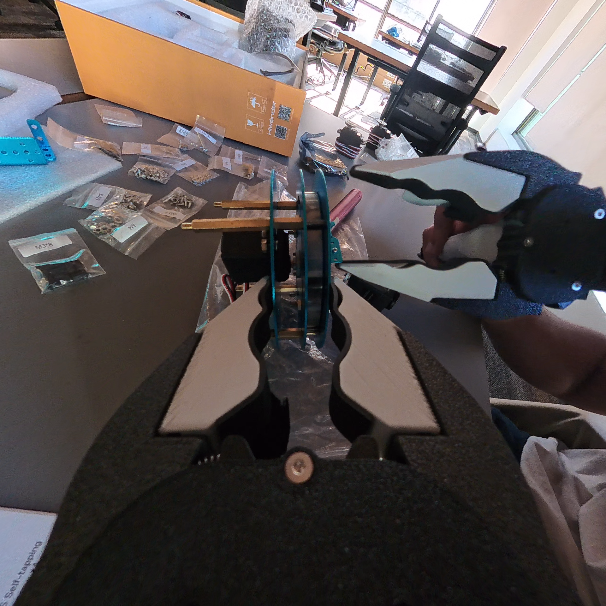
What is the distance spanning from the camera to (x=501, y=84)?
421.8cm

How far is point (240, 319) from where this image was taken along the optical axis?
0.324 ft

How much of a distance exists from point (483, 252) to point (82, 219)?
1.085 feet

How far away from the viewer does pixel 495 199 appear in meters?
0.15

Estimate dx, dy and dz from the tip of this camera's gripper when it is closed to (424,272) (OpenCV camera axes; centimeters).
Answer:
(7.7, -0.5, 0.7)

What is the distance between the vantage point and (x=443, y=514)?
0.148 ft

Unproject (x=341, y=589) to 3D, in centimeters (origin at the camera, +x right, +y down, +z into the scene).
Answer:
(0.6, 4.3, 3.8)

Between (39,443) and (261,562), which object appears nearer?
(261,562)

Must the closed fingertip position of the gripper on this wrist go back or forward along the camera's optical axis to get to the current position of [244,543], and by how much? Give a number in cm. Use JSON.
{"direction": "back", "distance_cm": 11.1}

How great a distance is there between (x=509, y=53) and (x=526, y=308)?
6.32m

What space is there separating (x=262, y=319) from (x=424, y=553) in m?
0.08

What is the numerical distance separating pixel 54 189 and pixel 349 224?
0.31 m

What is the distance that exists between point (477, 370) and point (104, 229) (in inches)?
14.91

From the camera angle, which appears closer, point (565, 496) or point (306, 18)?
point (565, 496)

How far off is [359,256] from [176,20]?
1.746 ft

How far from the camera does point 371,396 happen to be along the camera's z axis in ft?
0.23

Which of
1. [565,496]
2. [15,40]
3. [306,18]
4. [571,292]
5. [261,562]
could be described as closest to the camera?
[261,562]

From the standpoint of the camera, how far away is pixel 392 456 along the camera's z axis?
65 millimetres

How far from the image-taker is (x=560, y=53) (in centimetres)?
340.0

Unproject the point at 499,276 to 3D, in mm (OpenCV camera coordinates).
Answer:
(129, -18, 168)

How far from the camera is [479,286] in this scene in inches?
6.40

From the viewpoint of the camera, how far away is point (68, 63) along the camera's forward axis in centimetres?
37.6

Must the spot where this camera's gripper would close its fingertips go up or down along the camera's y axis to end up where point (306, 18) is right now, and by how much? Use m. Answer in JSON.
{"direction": "up", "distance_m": 0.530}

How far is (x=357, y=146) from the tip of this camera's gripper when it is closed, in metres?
0.42

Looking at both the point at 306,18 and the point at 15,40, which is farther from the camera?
the point at 306,18

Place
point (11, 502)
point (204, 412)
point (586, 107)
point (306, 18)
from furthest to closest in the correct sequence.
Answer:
point (586, 107), point (306, 18), point (11, 502), point (204, 412)

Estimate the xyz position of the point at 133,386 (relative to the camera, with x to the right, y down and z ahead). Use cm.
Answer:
(-10.8, 5.3, 16.3)
